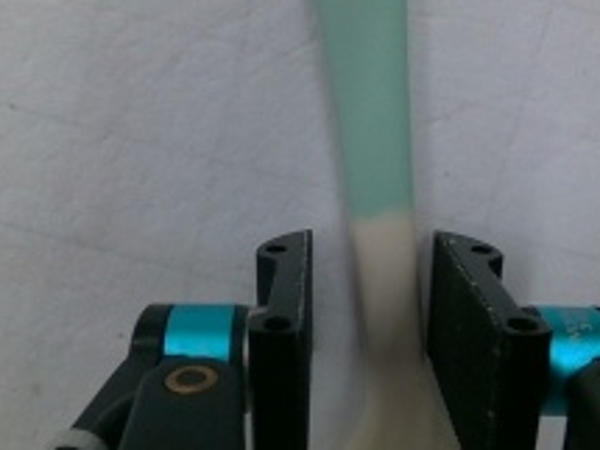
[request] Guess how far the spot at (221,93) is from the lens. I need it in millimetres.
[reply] 104 mm
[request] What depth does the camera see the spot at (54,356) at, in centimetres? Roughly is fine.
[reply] 11 cm
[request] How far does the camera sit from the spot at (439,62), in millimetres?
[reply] 103 mm
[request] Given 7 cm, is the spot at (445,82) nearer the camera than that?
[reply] no
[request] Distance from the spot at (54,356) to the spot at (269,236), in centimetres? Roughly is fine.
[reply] 5 cm
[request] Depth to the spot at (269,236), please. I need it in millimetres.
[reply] 108 mm
